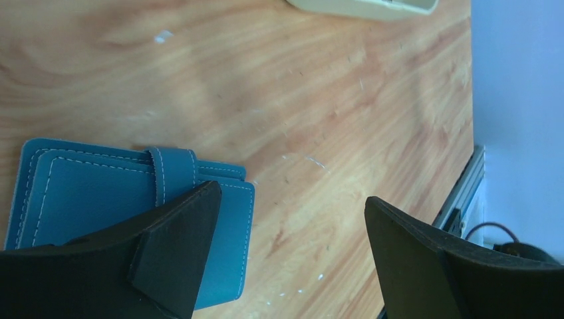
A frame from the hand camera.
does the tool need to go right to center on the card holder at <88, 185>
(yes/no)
No
